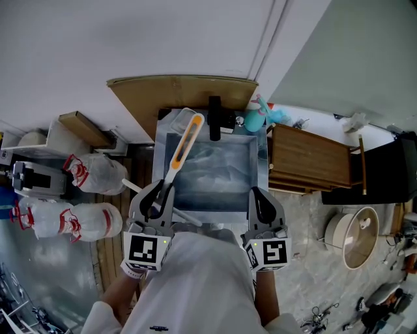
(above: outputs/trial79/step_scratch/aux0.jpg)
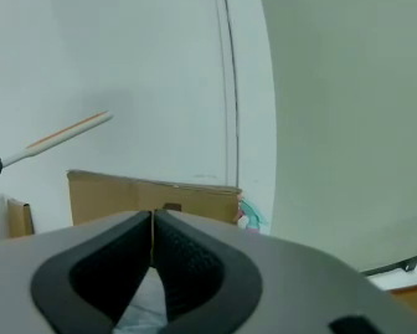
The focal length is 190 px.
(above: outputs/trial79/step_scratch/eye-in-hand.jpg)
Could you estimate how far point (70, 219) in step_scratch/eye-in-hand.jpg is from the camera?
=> Depth: 640 millimeters.
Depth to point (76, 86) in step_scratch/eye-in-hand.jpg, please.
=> Somewhere near 514 millimeters.
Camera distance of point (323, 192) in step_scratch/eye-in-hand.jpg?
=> Its depth is about 686 millimeters.
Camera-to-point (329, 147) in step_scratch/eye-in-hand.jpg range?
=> The depth is 646 millimeters.
